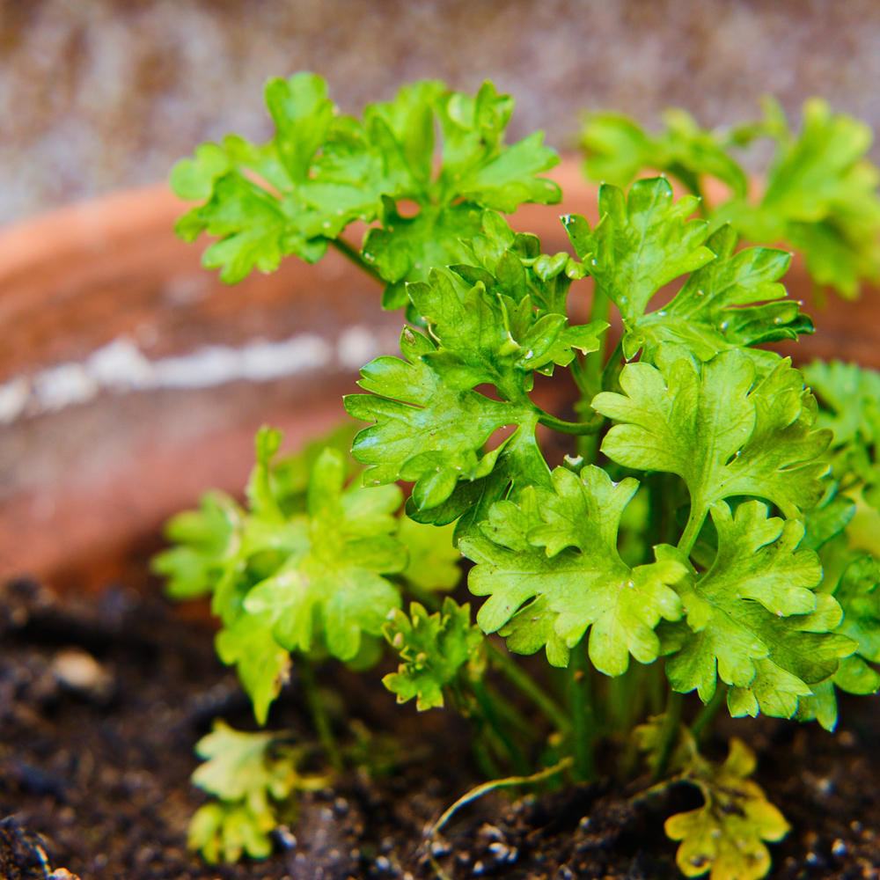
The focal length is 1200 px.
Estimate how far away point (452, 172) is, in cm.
15.1
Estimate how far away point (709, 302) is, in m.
0.14
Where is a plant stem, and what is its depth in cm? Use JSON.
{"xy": [591, 378], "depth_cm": 14.1}
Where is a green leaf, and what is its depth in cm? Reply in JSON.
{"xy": [362, 181], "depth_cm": 15.0}
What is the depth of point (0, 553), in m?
0.22
